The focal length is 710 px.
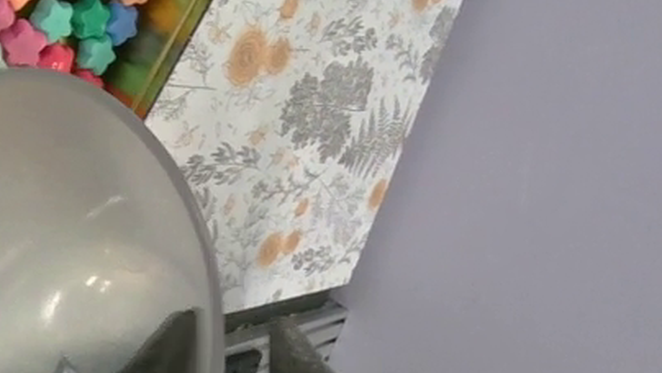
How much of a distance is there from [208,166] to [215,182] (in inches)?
0.76

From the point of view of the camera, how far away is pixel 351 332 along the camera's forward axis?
37.06 inches

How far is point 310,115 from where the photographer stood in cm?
64.8

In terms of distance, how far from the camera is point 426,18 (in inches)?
30.53

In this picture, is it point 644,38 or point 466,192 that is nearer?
point 644,38

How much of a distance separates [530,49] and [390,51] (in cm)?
19.6

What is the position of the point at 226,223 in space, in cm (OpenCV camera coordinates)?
(-9.1, 3.2, 60.0)

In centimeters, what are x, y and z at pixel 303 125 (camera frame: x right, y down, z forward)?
(-2.7, -5.5, 64.4)

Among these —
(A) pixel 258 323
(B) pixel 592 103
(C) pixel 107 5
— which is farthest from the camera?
(B) pixel 592 103

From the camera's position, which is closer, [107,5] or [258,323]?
[107,5]

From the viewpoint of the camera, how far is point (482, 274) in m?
0.863

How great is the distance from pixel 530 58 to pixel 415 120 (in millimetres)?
148

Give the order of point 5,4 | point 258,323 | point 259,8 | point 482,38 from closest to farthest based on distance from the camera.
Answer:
point 5,4
point 259,8
point 258,323
point 482,38

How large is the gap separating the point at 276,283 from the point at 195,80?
29.5 centimetres

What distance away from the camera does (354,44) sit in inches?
26.30

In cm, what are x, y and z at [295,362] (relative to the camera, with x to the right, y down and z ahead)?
(-0.6, 2.7, 10.5)

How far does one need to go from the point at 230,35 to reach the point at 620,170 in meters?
0.488

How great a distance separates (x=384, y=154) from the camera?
0.828 meters

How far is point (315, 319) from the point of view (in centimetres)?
86.2

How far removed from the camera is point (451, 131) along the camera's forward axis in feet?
2.890

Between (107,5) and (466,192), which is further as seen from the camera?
(466,192)

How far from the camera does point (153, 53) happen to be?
390 mm

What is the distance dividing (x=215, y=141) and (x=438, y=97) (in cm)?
41.8
